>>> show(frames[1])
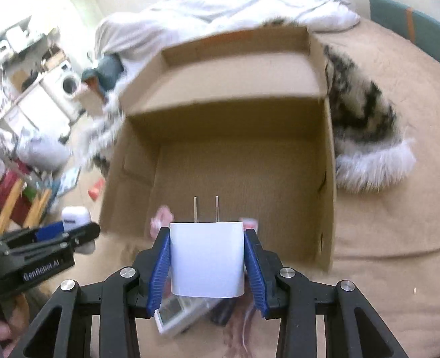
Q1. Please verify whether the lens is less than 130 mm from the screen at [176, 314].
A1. no

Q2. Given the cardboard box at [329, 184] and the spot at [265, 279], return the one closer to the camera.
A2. Closer: the spot at [265, 279]

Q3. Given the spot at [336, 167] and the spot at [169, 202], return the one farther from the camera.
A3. The spot at [169, 202] lies farther out.

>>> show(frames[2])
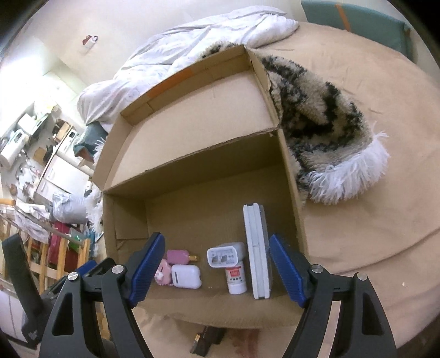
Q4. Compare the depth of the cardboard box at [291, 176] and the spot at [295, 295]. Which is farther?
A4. The cardboard box at [291, 176], I'd say.

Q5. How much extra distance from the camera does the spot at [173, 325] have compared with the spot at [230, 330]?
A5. Just about 36 mm.

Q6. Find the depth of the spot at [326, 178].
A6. Estimated at 189 mm.

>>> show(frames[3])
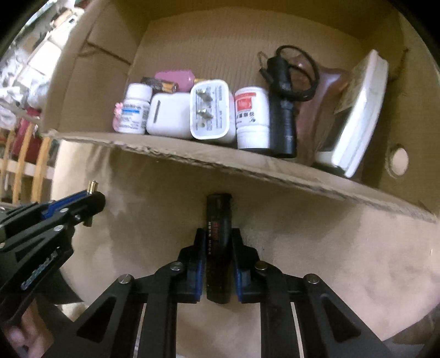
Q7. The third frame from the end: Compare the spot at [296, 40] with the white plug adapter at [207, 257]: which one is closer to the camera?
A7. Should be the white plug adapter at [207, 257].

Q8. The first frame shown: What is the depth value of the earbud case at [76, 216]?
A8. Approximately 169 mm.

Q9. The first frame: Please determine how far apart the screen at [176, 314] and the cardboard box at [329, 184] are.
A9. approx 221 mm

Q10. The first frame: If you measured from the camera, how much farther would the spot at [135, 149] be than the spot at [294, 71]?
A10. Close to 70 mm.

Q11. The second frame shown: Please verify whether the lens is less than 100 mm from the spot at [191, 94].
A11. no

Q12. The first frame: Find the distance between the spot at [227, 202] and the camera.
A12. Estimated at 300 mm.

